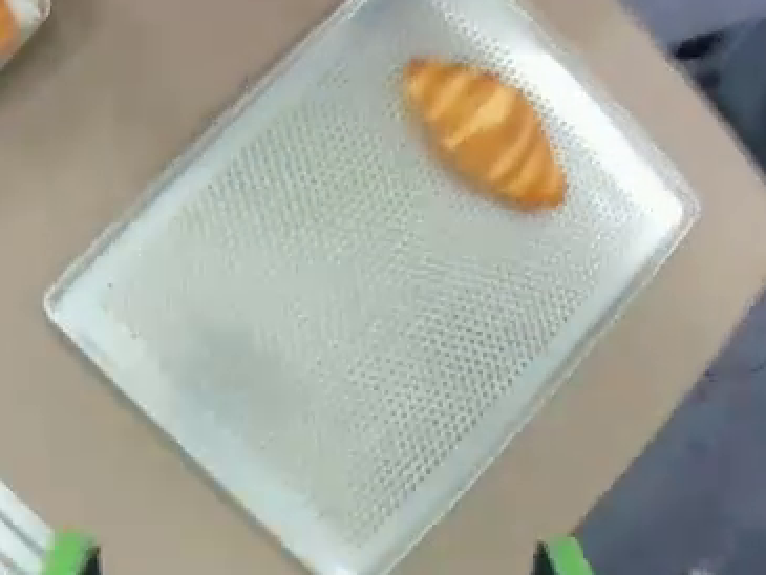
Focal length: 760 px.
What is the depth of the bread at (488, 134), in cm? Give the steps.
Real size ≈ 12.0 cm
Edge pixels: (446, 62), (532, 209)
Size in the image = sqrt((532 - 446)^2 + (209 - 62)^2) = 170 px
Distance = focal length * real size / size in the image = 760 * 12.0 / 170 = 53.6 cm
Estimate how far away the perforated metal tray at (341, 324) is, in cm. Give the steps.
Real size ≈ 30.7 cm
Edge pixels: (232, 107), (534, 408)
Size in the image = sqrt((534 - 232)^2 + (408 - 107)^2) = 426 px
Distance = focal length * real size / size in the image = 760 * 30.7 / 426 = 54.8 cm
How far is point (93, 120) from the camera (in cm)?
50.3
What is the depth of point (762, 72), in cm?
107.9
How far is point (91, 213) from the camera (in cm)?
50.5
